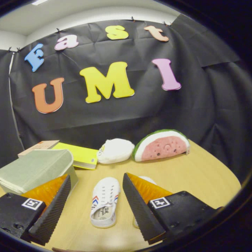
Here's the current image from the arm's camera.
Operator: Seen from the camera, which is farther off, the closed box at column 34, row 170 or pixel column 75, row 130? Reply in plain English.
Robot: Given the closed box at column 34, row 170 and pixel column 75, row 130, the farther one from the lens is pixel column 75, row 130.
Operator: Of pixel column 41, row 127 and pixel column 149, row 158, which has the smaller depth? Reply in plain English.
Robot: Looking at pixel column 41, row 127 and pixel column 149, row 158, what sits nearer the lens is pixel column 149, row 158.
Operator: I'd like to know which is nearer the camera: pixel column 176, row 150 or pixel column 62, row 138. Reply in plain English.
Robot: Checking pixel column 176, row 150 against pixel column 62, row 138, the one with less depth is pixel column 176, row 150.
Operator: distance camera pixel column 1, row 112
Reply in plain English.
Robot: The distance from the camera to pixel column 1, row 112 is 486 millimetres.
